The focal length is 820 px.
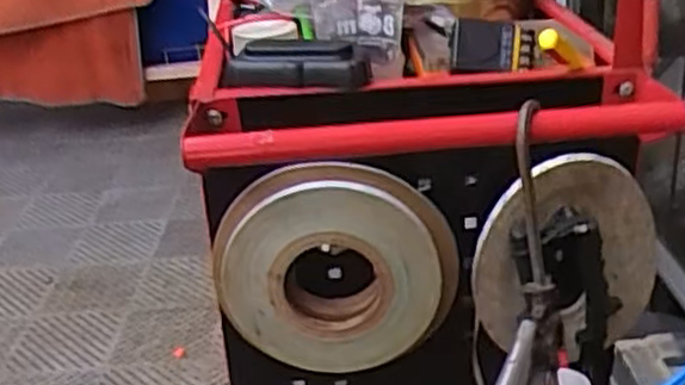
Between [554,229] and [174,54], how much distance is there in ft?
5.963

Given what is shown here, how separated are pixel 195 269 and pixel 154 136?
2.296ft

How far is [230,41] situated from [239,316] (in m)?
0.220

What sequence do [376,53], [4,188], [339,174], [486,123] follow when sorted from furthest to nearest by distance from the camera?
[4,188]
[376,53]
[339,174]
[486,123]

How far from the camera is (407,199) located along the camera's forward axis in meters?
0.607

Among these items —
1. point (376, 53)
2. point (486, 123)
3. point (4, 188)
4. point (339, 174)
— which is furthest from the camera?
point (4, 188)

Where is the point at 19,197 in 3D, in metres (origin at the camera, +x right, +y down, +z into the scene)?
(-0.816, 0.012, 2.140)

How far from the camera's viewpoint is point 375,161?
598 mm

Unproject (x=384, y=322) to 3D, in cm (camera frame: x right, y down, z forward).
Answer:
(3.3, 10.1, 63.9)

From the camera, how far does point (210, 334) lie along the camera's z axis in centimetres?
158.1

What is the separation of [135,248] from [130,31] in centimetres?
65.2

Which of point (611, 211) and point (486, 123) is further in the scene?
point (611, 211)

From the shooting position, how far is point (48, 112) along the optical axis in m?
2.521

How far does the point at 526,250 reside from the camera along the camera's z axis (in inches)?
24.76

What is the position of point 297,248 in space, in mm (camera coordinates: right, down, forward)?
(-33, 41, 610)

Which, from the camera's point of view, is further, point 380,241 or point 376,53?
point 376,53

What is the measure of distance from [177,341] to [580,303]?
1.018 m

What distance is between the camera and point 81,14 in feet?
7.139

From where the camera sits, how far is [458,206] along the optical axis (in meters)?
0.664

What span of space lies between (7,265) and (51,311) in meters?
0.244

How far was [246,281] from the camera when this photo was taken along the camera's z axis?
637mm

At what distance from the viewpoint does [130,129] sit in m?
2.393
